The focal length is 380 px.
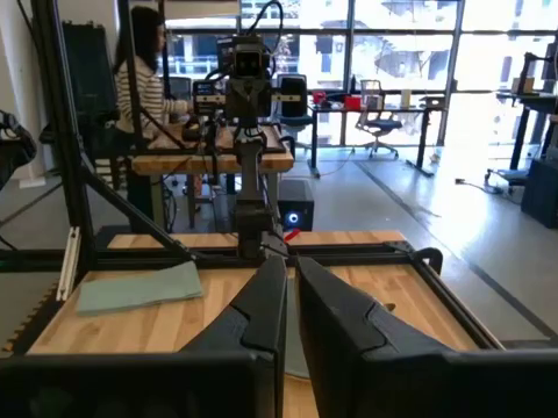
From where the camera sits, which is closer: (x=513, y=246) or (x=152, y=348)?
(x=152, y=348)

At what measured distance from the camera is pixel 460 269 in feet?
8.14

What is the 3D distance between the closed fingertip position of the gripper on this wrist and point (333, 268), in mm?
748

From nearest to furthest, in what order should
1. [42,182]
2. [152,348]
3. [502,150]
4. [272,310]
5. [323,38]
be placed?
1. [272,310]
2. [152,348]
3. [42,182]
4. [323,38]
5. [502,150]

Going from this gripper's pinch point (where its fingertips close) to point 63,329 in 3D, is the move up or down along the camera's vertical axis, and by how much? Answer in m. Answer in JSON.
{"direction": "down", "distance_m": 0.189}

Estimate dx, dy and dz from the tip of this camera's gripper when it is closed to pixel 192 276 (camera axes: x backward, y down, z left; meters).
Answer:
(-0.664, 0.122, 0.186)

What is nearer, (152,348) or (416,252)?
(152,348)

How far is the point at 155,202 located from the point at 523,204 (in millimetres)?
3159

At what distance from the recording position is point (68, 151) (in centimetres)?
69.7

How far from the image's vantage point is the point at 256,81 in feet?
1.90

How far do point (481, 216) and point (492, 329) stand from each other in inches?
62.55

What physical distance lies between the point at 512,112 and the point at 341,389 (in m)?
5.44

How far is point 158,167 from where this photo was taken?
1658 mm

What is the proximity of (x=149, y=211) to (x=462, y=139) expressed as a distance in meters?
4.14

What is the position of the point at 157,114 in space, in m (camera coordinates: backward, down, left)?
(-1.865, -0.476, 0.611)

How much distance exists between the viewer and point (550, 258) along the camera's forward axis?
2.65 m

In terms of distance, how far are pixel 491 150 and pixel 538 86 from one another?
1.08m

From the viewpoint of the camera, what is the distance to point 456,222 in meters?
3.17

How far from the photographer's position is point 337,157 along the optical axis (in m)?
4.75

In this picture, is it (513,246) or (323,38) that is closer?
(513,246)

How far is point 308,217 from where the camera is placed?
2.21m

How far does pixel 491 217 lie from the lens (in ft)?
10.72

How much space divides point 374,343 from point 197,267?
0.80 meters

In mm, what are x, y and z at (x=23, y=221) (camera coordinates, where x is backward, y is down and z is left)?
(-2964, 100, 2083)

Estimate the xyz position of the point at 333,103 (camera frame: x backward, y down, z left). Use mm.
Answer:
(-4204, -1165, -593)

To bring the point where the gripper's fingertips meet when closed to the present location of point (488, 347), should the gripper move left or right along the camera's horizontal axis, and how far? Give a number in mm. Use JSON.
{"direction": "right", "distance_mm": 321}

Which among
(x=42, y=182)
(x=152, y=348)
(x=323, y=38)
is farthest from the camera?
(x=323, y=38)
